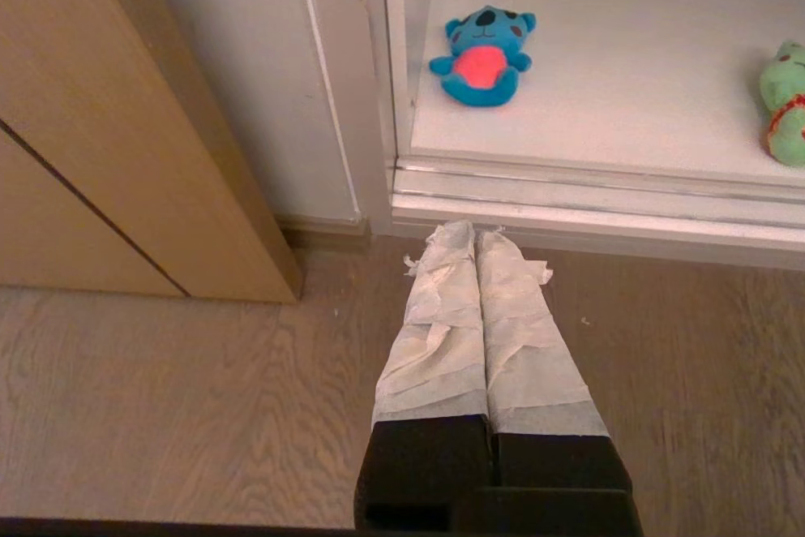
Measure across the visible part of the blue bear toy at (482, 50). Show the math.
Real size: about 15.4 cm
Endpoints: (472, 106), (490, 6)
Apparent size = sqrt((490 - 472)^2 + (106 - 6)^2) = 102 px
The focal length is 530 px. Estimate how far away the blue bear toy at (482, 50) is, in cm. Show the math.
Depth = focal length * real size / apparent size = 530 * 15.4 / 102 = 80.0 cm
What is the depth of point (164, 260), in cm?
62.0
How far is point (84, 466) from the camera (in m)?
0.652
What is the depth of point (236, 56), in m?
0.474
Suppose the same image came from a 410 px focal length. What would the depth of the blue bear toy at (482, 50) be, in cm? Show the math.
Depth = focal length * real size / apparent size = 410 * 15.4 / 102 = 61.9 cm
